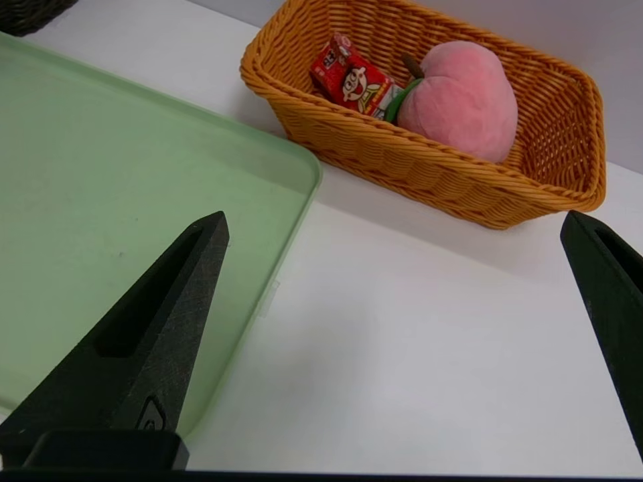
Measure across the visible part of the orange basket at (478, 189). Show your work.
Real size ≈ 29.0 cm
Edges: (253, 40), (605, 175)
Apparent size = √((605 - 253)² + (175 - 40)²) = 377 px
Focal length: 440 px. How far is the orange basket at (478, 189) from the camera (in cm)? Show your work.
Depth = focal length · real size / apparent size = 440 · 29.0 / 377 = 33.8 cm
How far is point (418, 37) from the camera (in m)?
0.428
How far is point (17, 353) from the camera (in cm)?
25.9
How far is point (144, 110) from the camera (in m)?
0.382
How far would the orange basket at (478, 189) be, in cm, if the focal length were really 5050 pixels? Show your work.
Depth = focal length · real size / apparent size = 5050 · 29.0 / 377 = 388.5 cm
